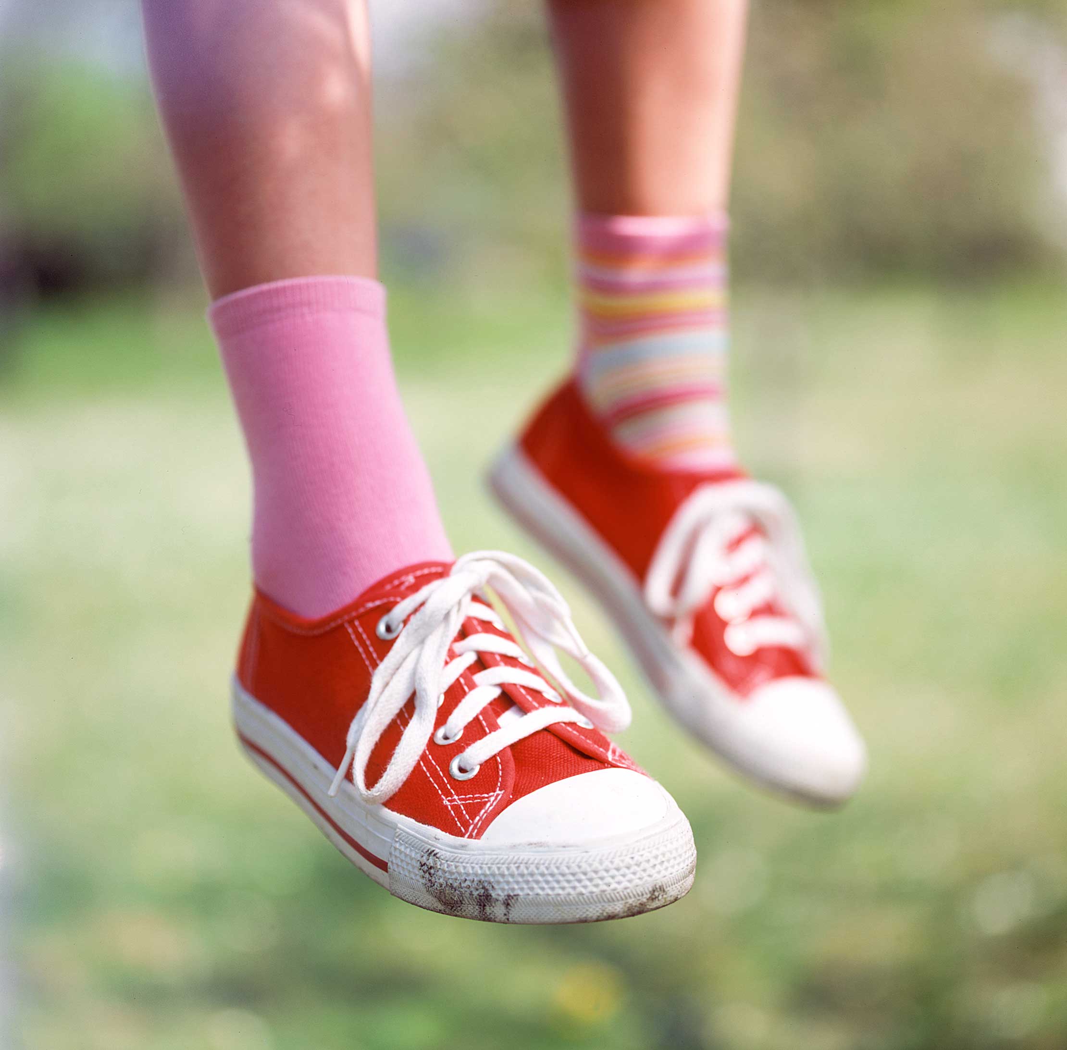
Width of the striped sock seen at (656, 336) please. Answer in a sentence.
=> The real-world width of the striped sock seen at (656, 336) is close to 2.5 inches.
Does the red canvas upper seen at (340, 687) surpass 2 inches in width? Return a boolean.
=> true
